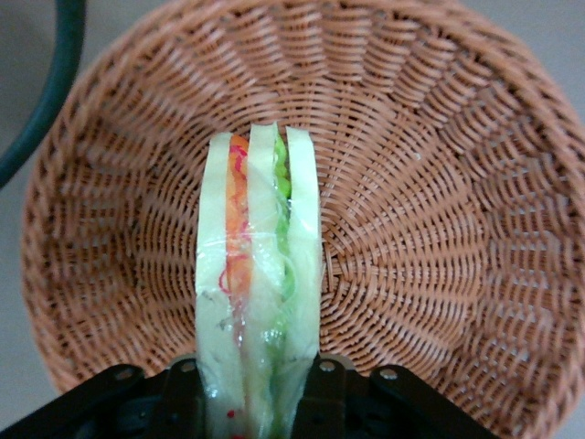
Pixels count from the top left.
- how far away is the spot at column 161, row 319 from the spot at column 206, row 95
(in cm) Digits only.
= 14.2
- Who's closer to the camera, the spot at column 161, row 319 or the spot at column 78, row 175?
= spot at column 78, row 175
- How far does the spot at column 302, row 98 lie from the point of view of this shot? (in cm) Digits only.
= 20.0
